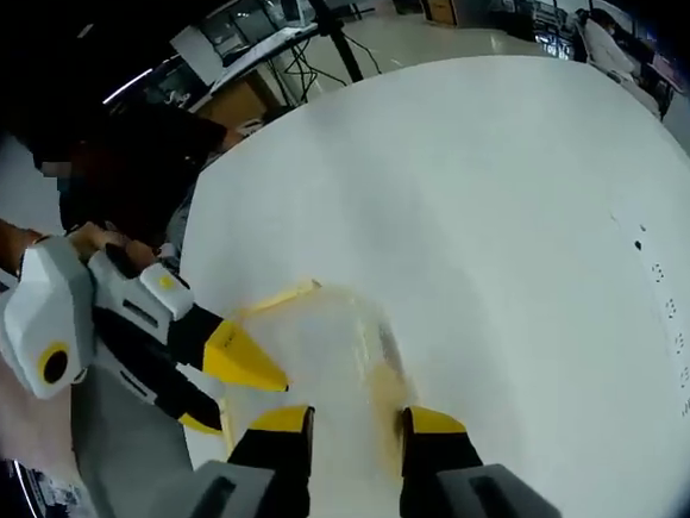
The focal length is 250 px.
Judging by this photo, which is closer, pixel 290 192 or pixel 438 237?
pixel 438 237

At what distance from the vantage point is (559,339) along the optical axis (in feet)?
0.448

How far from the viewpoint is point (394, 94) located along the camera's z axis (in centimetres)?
35.5

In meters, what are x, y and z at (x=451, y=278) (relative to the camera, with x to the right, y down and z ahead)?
(0.088, 0.014, 0.194)

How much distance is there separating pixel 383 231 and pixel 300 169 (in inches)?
6.51

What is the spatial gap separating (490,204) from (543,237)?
6.1cm

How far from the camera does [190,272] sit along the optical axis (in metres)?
0.320

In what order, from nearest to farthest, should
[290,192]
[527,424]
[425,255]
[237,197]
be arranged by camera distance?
[527,424]
[425,255]
[290,192]
[237,197]

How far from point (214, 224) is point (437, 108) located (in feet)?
1.225

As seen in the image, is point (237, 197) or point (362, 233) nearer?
point (362, 233)

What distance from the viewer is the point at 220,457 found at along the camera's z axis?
183 millimetres

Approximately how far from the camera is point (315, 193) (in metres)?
0.292

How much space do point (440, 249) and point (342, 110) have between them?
31.4 cm

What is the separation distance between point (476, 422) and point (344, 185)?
10.58 inches

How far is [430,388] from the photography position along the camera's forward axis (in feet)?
0.527

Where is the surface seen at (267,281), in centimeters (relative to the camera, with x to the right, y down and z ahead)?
(-8.3, 2.3, 25.8)

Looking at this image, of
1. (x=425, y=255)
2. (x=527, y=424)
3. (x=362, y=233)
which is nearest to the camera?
(x=527, y=424)

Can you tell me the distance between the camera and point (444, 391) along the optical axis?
6.15 inches

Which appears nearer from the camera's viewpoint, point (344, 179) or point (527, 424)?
point (527, 424)

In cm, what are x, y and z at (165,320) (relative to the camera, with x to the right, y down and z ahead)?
(-8.1, 2.5, 8.9)

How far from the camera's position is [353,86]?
42.0 cm

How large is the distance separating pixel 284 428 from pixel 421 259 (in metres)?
0.172

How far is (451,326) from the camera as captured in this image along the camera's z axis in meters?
0.176
